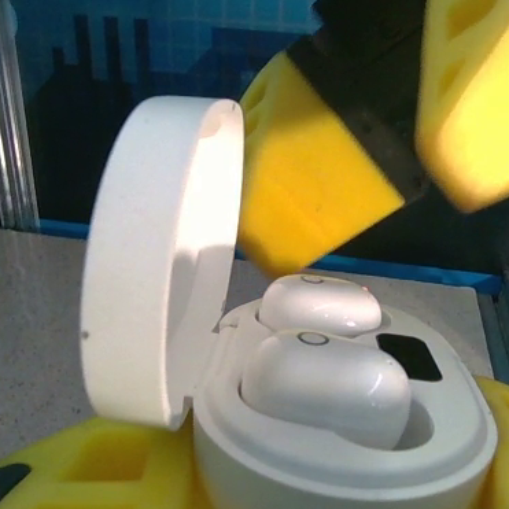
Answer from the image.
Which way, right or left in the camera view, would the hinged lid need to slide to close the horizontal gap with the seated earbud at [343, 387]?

Right.

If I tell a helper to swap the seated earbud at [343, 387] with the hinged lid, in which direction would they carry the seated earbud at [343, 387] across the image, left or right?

Left.

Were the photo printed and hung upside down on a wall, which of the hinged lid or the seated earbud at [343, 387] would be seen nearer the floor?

The hinged lid.

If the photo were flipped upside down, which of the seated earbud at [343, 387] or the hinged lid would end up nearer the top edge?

The seated earbud.

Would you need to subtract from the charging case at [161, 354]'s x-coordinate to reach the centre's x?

No.

